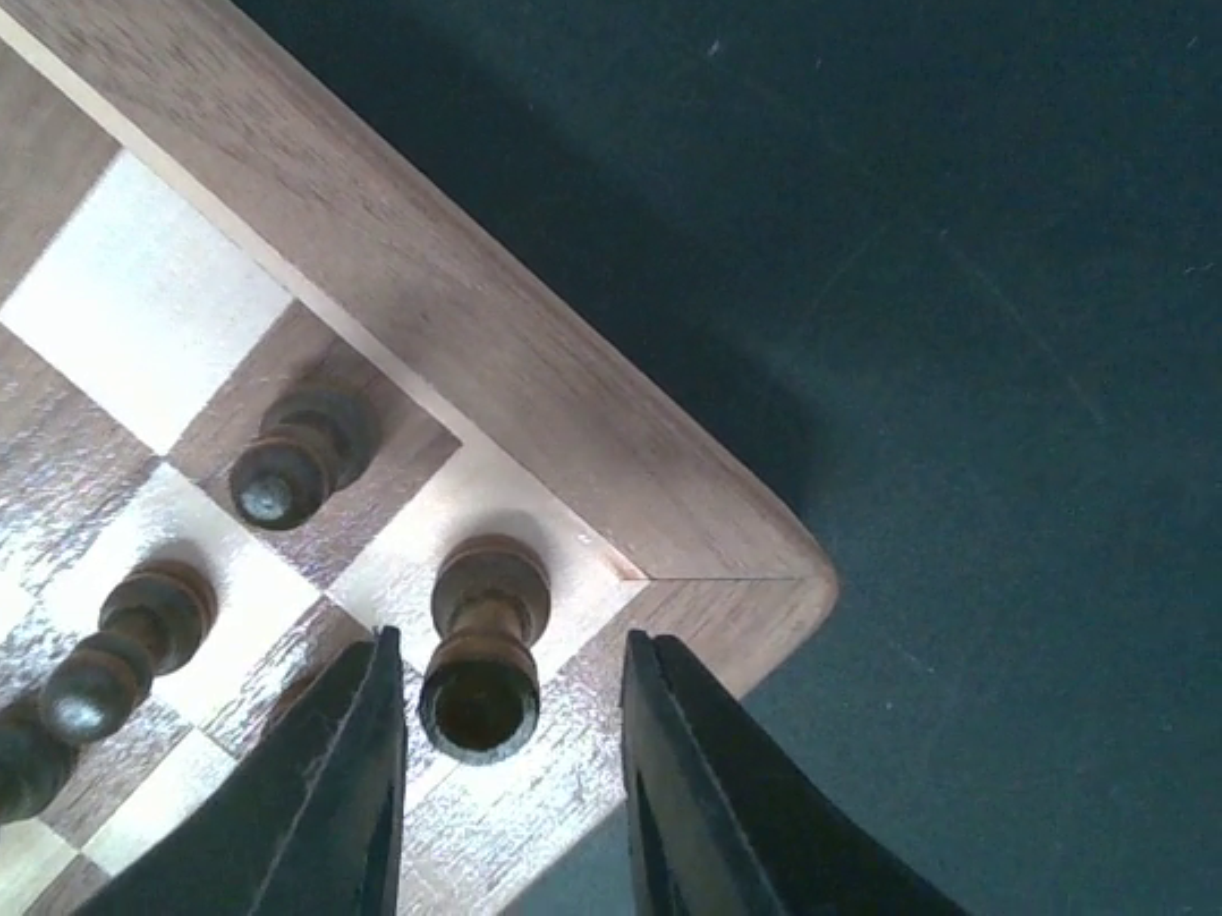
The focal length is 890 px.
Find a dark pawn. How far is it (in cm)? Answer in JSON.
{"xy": [157, 620], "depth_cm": 11.8}
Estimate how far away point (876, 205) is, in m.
0.137
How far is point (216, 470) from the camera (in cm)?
12.5
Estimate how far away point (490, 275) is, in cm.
11.8
